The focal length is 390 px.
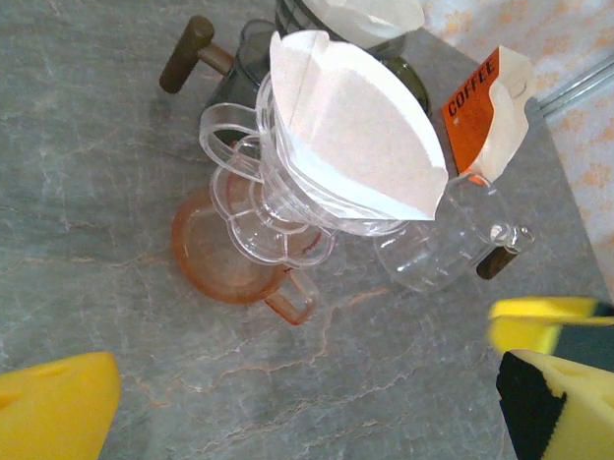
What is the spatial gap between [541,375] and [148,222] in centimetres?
28.2

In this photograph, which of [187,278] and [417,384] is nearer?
[187,278]

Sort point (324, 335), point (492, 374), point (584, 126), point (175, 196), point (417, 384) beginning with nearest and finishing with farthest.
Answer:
point (175, 196), point (324, 335), point (417, 384), point (492, 374), point (584, 126)

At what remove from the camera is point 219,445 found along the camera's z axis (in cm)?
26.6

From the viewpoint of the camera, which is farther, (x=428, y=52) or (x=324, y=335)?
(x=428, y=52)

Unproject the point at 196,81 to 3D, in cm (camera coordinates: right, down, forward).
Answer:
(-10.9, -14.7, 37.7)

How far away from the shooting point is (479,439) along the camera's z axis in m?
0.394

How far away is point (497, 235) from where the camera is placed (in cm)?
38.3

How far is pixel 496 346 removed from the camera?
224mm

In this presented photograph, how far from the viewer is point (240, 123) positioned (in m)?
0.182

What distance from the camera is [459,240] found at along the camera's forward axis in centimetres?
35.5

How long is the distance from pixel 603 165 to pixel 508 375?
90.8 centimetres

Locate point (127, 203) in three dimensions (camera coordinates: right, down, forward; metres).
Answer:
(-0.139, -0.020, 0.296)

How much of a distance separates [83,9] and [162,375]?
1.065 feet

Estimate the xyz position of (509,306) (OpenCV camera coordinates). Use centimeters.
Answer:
(14.5, 5.5, 27.8)

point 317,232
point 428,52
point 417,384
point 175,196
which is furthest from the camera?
point 428,52

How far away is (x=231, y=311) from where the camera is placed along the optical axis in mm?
307

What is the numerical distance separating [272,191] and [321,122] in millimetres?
41

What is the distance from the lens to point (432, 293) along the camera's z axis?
1.443 ft

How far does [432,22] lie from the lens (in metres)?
0.699

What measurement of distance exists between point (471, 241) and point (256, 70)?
0.233 metres

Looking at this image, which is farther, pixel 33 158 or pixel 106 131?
pixel 106 131

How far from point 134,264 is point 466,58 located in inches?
29.17
